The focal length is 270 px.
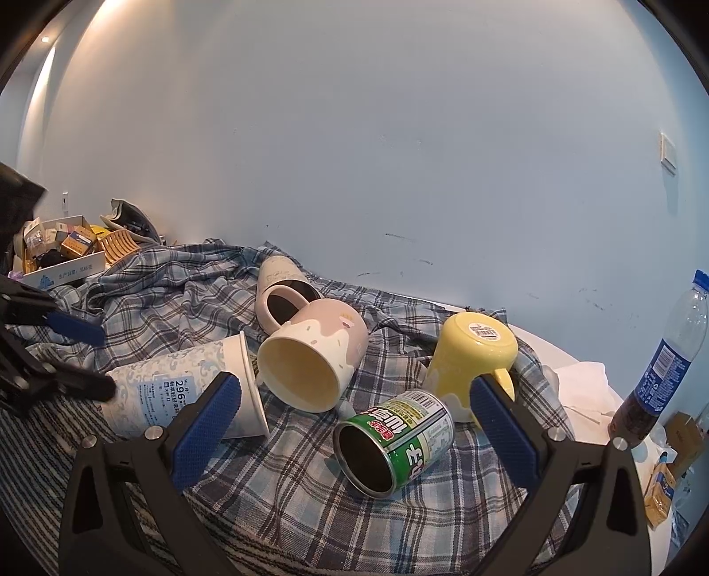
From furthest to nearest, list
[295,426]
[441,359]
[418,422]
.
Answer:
1. [441,359]
2. [295,426]
3. [418,422]

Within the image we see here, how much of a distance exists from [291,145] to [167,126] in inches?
15.15

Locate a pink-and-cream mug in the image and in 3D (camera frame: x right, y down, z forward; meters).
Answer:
(315, 355), at (-0.030, 0.048, 0.214)

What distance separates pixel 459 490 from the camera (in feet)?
0.557

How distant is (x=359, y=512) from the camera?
0.153 m

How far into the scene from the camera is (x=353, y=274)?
1.785ft

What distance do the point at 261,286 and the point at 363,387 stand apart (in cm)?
18.2

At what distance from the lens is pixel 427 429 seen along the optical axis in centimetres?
16.6

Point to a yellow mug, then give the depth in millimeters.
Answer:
(474, 355), 223 millimeters

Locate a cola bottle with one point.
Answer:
(660, 363)

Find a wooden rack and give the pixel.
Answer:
[120, 244]

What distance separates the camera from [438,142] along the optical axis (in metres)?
0.413

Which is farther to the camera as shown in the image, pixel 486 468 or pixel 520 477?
pixel 486 468

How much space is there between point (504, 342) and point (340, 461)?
181mm

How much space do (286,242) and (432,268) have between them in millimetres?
297

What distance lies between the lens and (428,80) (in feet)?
1.201

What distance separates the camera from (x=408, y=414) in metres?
0.173

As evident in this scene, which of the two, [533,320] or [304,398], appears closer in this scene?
[304,398]

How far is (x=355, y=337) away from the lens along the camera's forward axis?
25.2cm

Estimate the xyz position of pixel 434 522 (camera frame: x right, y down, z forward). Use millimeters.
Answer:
(61, 169, 143)

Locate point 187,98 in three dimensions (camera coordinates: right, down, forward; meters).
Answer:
(-0.406, -0.483, 0.439)

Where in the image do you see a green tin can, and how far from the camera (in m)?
(399,439), 0.153 m
